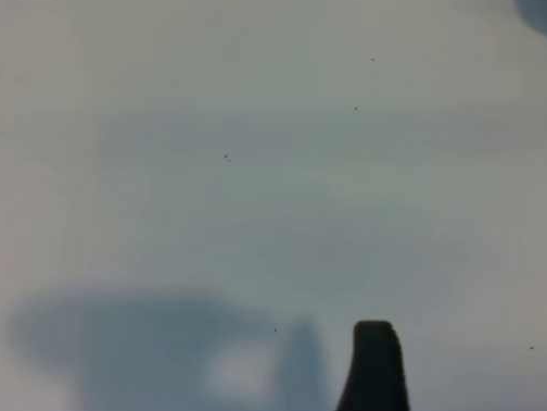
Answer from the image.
**Pixel [74, 27] and pixel [506, 207]: which is further from the camera?**
My answer is pixel [74, 27].

**Pixel [359, 251] — depth? Report lengths in cm.**
Approximately 31.4 centimetres.

**how far away is pixel [524, 147] from the camera in this shot
Report lengths in cm.**
Approximately 34.2 centimetres.

**Is pixel [454, 238] more distant from the camera than 40 centimetres? True or false?**
False.

